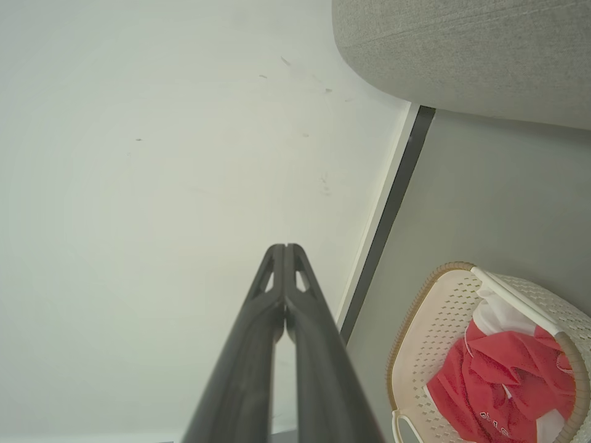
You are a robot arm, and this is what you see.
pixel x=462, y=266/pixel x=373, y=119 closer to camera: Pixel x=462, y=266
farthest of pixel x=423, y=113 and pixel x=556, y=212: Pixel x=423, y=113
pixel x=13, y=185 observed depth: 54.5 cm
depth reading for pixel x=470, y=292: 42.6 cm
